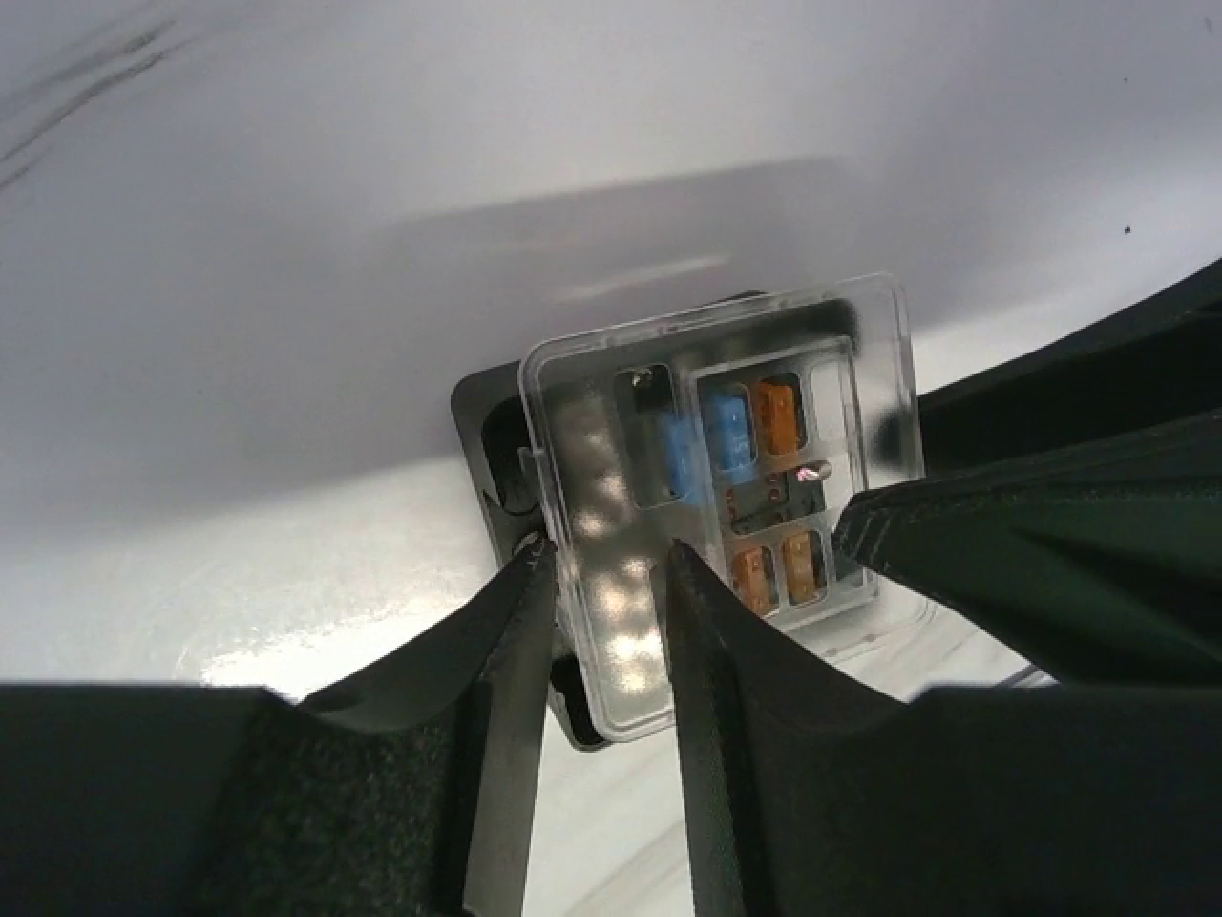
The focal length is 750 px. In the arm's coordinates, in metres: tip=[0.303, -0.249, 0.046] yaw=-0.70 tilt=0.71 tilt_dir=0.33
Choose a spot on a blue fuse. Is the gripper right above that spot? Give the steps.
Blue fuse: at (728, 421)
Going straight down, the gripper lands at: (579, 551)
Gap right in the image ≈ 0.033 m
Gap up in the image ≈ 0.024 m
Image right, in the arm's axes = (cos(yaw), sin(yaw)) = (cos(-0.70), sin(-0.70)) = (0.765, -0.644)
Image up, in the arm's axes = (-sin(yaw), cos(yaw)) = (0.644, 0.765)
Move = gap right * image right + gap up * image up = 0.033 * (0.765, -0.644) + 0.024 * (0.644, 0.765) = (0.041, -0.003) m
New position = tip + move = (0.303, -0.249) + (0.041, -0.003) = (0.344, -0.252) m
Distance to move = sqrt(0.041^2 + (-0.003)^2) = 0.041 m
Lined up (within 0.02 m)? 0.041 >= 0.02, so no
